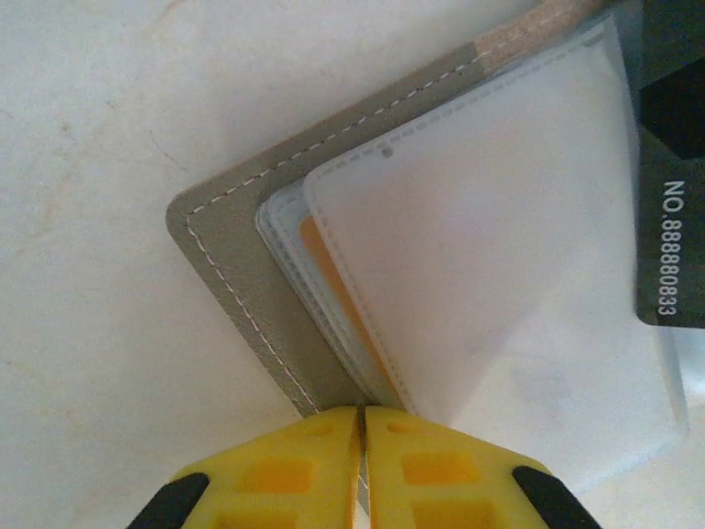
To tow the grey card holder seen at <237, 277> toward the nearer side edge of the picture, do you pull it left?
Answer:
yes
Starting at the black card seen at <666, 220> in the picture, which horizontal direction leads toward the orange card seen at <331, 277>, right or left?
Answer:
left
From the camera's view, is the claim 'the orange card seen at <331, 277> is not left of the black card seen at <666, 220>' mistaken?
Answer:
yes
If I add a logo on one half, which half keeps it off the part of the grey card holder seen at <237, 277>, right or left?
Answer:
right
